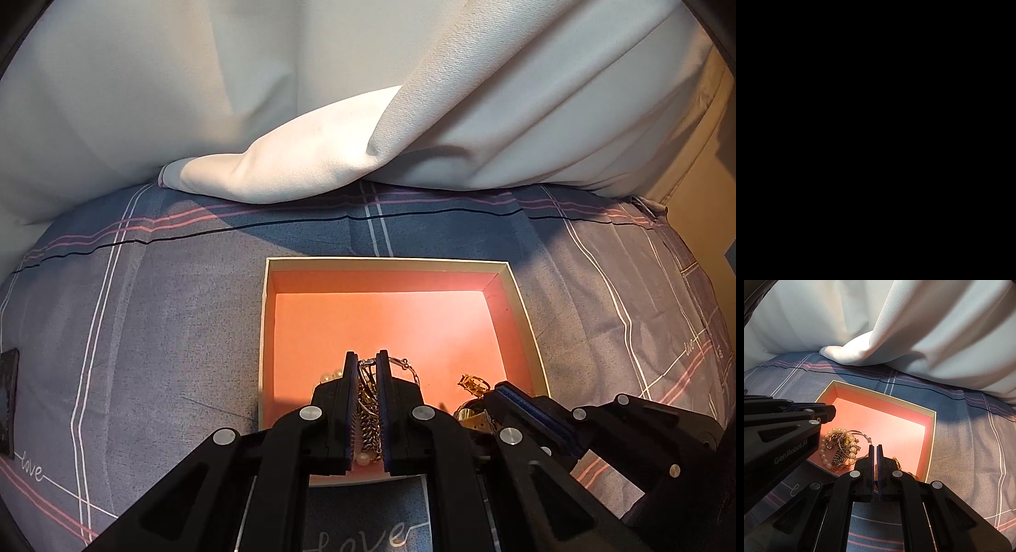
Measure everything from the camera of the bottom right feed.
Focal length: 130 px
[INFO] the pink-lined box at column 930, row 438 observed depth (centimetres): 18.5
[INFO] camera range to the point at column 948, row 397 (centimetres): 29.3
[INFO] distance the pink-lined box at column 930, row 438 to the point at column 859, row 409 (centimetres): 14.4
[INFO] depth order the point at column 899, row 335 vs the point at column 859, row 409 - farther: point at column 859, row 409
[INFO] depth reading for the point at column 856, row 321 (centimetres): 27.5
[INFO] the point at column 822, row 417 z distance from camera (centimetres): 11.0
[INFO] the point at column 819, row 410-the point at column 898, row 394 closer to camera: point at column 819, row 410
